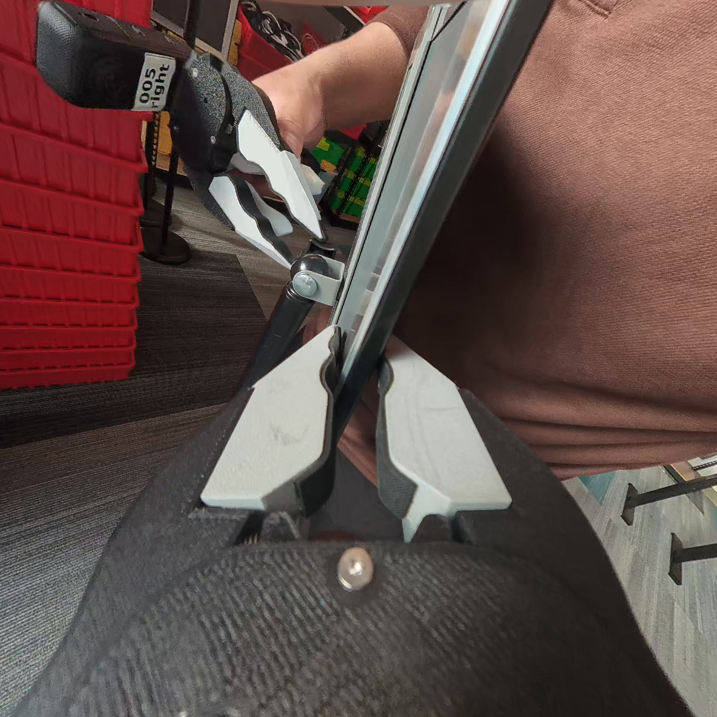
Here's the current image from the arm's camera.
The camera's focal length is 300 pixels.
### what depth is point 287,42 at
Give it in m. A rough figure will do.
The camera is 1.55 meters from point 287,42.

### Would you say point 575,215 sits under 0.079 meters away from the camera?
No

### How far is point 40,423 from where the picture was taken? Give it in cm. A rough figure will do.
I'd estimate 85 centimeters.

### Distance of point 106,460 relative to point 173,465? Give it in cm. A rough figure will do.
Just about 110 centimeters.

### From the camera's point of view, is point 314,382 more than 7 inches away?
No

